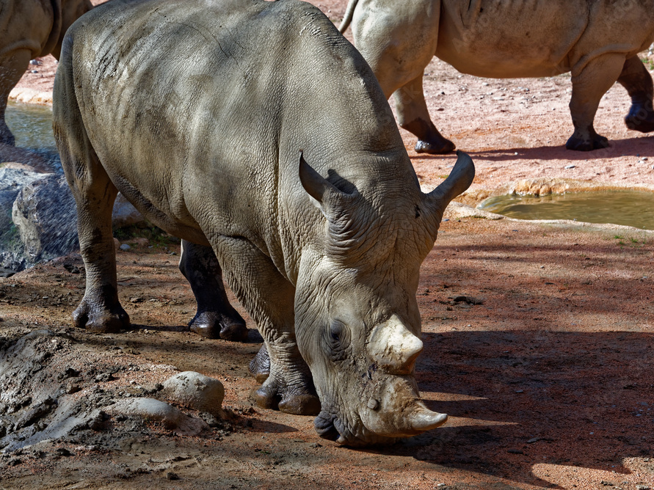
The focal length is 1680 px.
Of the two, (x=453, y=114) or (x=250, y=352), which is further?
(x=453, y=114)

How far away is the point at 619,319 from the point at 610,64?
10.5 m

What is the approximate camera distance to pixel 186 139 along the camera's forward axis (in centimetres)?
888

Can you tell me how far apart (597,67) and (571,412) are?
13.5 meters

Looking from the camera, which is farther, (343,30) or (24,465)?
(343,30)

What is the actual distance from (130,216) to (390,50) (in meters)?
5.48

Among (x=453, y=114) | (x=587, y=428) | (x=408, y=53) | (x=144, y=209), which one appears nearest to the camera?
(x=587, y=428)

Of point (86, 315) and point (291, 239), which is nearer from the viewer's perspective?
point (291, 239)

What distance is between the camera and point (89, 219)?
11624mm

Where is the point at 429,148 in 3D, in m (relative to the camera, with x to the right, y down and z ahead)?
(1.42, -1.34, 23.28)

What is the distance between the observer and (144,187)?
32.3ft

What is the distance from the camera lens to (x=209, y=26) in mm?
9195

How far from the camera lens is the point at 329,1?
1507 inches

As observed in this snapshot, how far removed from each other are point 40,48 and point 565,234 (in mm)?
9283

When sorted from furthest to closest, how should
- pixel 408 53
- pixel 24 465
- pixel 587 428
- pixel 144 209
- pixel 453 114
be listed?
pixel 453 114 → pixel 408 53 → pixel 144 209 → pixel 587 428 → pixel 24 465

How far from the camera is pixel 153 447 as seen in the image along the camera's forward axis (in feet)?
24.5

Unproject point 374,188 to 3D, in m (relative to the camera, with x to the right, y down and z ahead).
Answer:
(0.21, -0.25, 7.36)

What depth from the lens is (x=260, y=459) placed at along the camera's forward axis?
7.48 m

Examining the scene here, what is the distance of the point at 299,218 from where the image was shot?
7699 mm

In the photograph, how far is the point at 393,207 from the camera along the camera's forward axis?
7.34 meters

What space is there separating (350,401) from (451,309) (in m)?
5.24

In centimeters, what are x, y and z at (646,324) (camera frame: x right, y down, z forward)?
(218, 54, 1150)

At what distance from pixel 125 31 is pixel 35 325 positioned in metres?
2.11
